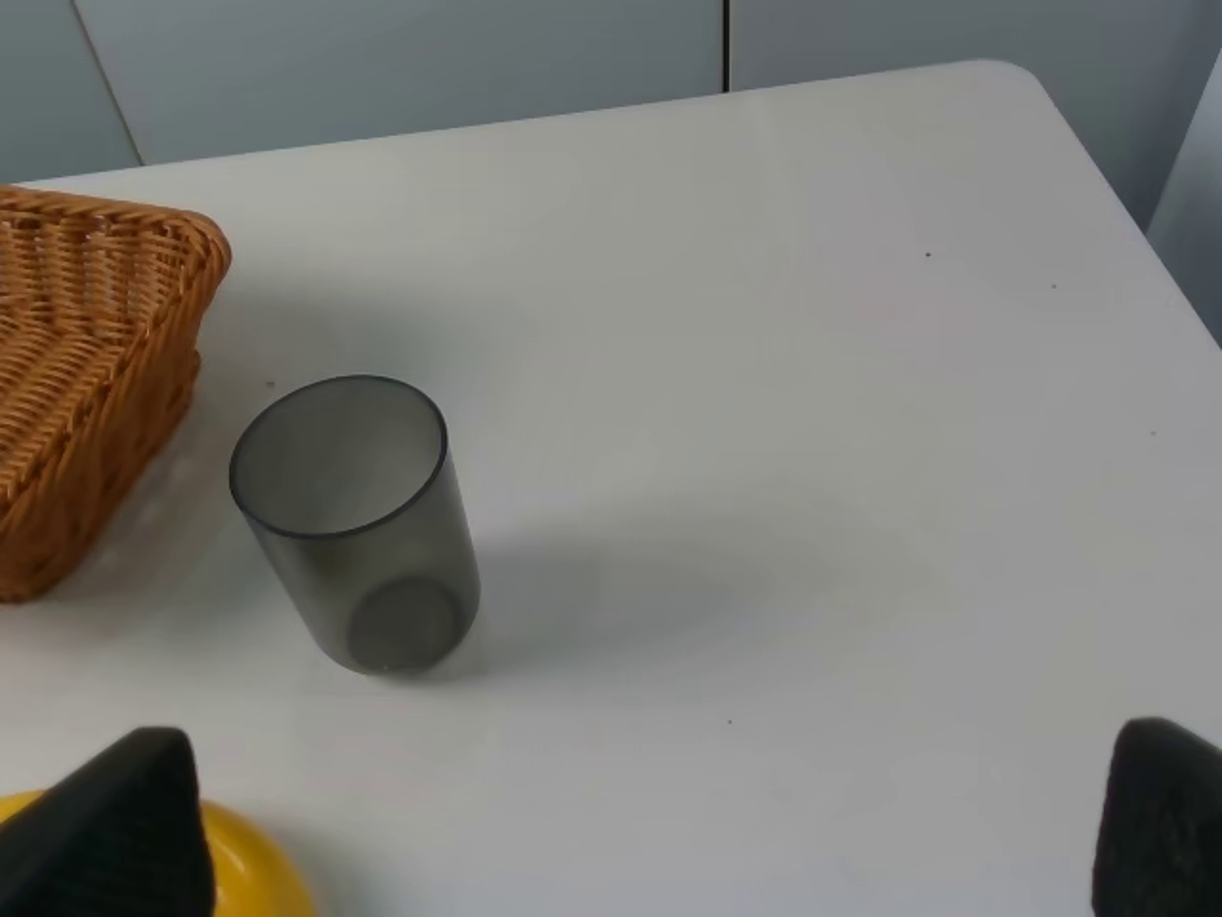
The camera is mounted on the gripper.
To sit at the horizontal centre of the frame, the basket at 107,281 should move right.
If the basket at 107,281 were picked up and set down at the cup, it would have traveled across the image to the right.
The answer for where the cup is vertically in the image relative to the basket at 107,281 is down.
